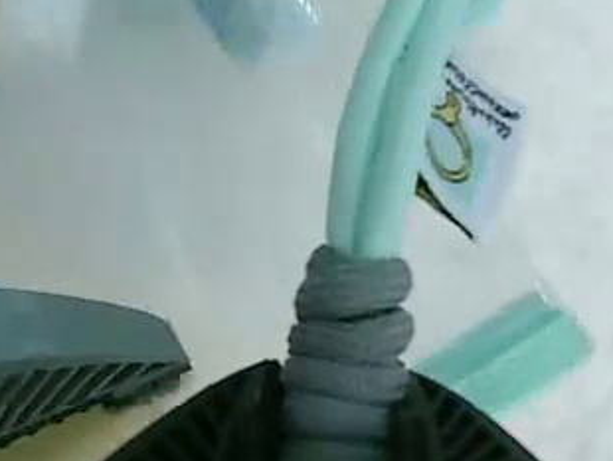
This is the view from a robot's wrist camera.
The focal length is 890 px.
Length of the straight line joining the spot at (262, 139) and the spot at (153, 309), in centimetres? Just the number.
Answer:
5.7
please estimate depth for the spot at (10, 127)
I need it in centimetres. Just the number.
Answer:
24.7
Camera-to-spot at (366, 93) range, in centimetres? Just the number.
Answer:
13.3
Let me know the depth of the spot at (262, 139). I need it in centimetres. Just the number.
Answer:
24.8
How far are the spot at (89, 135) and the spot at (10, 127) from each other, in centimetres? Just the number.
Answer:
2.1
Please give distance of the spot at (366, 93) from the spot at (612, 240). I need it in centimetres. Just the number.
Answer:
14.4
